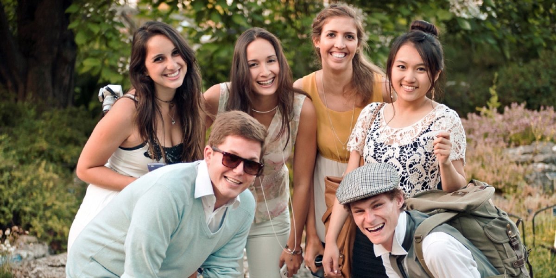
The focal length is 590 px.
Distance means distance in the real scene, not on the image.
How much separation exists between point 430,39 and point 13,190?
4353 mm

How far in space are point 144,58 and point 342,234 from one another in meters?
1.51

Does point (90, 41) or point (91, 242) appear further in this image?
point (90, 41)

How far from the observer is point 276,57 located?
3.57 metres

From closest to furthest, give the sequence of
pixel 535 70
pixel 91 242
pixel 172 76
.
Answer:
pixel 91 242 < pixel 172 76 < pixel 535 70

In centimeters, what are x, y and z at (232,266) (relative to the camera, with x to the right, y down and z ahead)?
(-24, 68, 314)

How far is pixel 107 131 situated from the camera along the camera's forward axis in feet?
10.3

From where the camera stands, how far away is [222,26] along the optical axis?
21.1ft

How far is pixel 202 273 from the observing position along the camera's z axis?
10.8ft

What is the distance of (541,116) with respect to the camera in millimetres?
8898

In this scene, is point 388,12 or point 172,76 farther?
point 388,12

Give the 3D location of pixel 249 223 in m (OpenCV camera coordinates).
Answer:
(-0.15, 0.46, 3.16)

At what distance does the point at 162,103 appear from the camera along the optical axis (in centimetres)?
344

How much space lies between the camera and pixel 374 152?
3.20 meters

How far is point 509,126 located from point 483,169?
1.44m

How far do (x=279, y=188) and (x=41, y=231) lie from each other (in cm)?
293

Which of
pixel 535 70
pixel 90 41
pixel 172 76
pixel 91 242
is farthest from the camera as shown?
pixel 535 70

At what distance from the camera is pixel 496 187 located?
292 inches

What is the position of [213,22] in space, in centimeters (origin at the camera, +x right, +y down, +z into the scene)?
(-70, -127, 639)

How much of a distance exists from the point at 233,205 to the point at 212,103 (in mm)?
918

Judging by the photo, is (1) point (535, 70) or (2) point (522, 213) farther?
(1) point (535, 70)

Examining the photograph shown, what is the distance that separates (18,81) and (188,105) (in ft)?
16.3

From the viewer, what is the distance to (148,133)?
10.6ft
